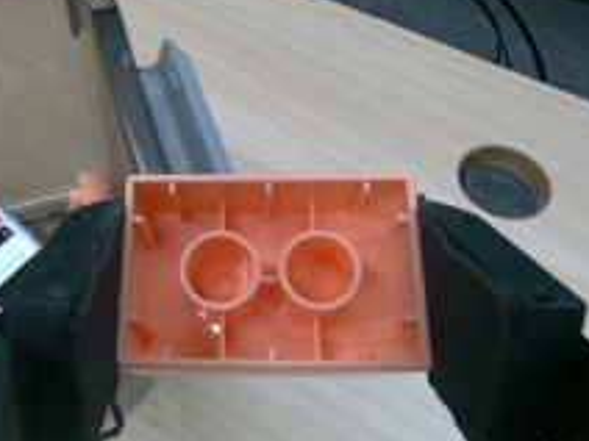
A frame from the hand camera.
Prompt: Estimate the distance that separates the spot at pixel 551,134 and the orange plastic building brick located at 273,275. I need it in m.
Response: approx. 0.321 metres

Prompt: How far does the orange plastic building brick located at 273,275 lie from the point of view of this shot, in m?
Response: approx. 0.094 metres

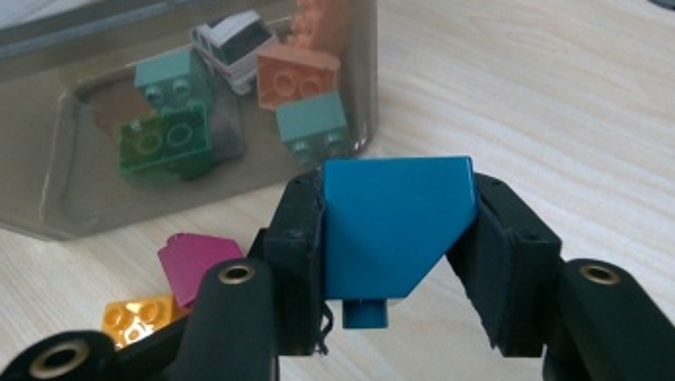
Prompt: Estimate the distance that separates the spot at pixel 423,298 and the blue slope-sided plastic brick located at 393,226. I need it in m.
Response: approx. 0.111 metres

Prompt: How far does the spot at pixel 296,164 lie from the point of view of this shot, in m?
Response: approx. 0.213 metres

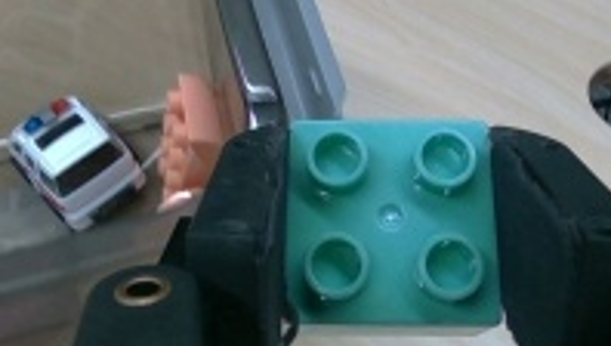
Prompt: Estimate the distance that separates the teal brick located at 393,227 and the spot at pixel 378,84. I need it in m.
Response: approx. 0.253 metres

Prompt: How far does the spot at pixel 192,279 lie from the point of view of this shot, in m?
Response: approx. 0.072 metres

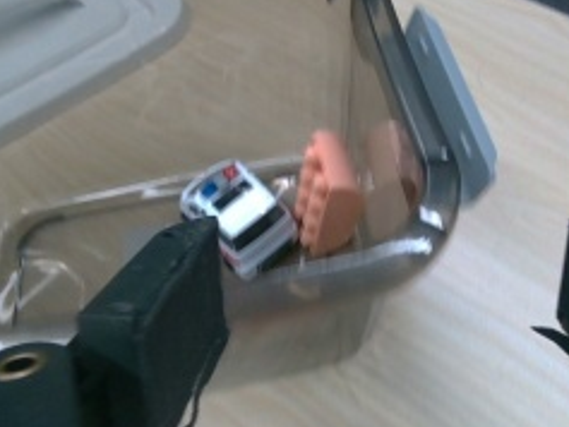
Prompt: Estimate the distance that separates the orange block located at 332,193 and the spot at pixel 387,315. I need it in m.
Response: approx. 0.071 metres

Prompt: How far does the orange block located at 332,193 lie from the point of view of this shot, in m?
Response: approx. 0.235 metres

